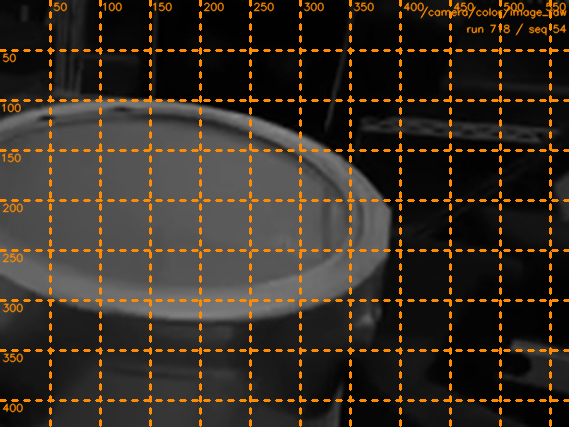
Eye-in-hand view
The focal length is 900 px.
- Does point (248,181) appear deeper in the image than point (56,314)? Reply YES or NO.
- YES
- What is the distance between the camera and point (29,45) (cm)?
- approx. 303.7 cm
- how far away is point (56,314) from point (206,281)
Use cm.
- approx. 3.6 cm
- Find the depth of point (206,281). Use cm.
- approx. 12.7 cm
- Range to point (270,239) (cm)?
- approx. 12.6 cm
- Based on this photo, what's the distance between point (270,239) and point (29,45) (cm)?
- approx. 309.8 cm
